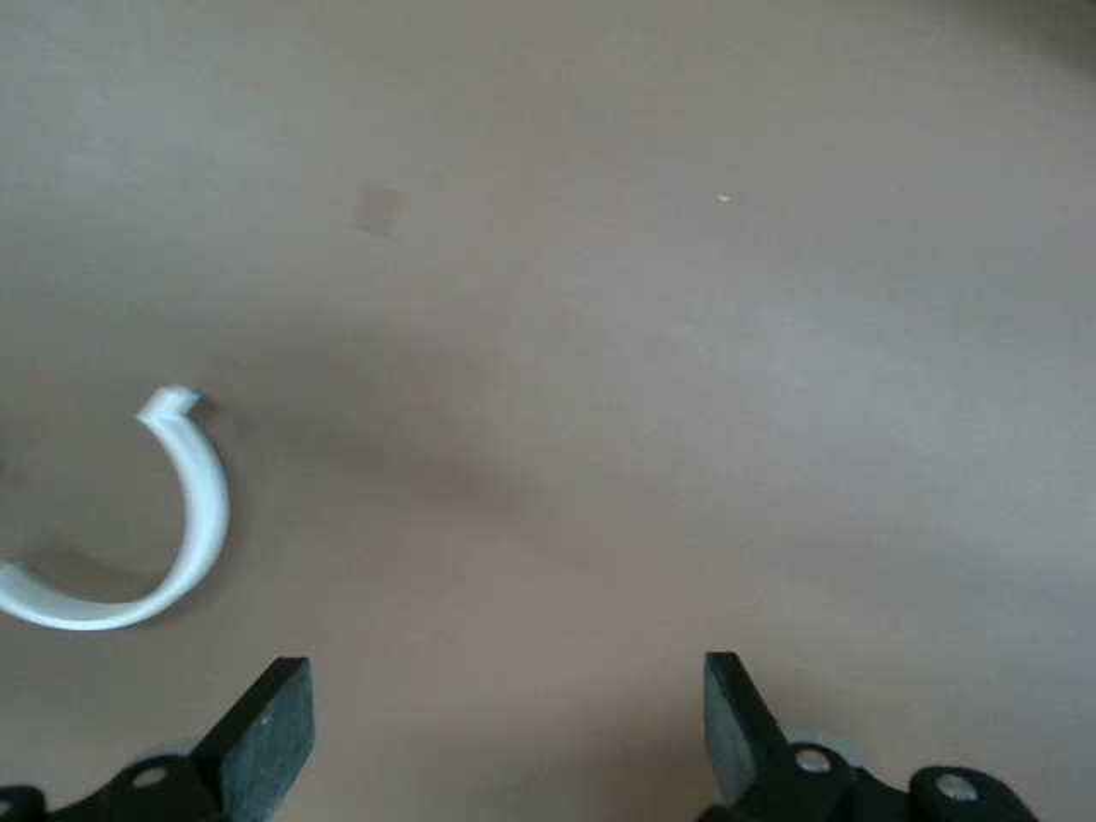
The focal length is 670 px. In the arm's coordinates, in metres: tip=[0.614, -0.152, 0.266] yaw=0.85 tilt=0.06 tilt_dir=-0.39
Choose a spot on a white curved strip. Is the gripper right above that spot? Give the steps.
White curved strip: at (208, 519)
Going straight down, the gripper lands at: (529, 453)
Offset right in the picture ~ -0.207 m
Offset up in the picture ~ -0.037 m
Picture right, in the arm's axes = (cos(yaw), sin(yaw)) = (cos(0.85), sin(0.85)) = (0.660, 0.751)
Picture up, in the arm's axes = (-sin(yaw), cos(yaw)) = (-0.751, 0.660)
Move = offset right * picture right + offset up * picture up = -0.207 * (0.660, 0.751) + (-0.037) * (-0.751, 0.660) = (-0.109, -0.180) m
Goal = tip + move = (0.614, -0.152) + (-0.109, -0.180) = (0.505, -0.332) m
Length of the move = sqrt((-0.109)**2 + (-0.180)**2) = 0.210 m
Lined up (within 0.02 m)? 0.210 >= 0.02, so no
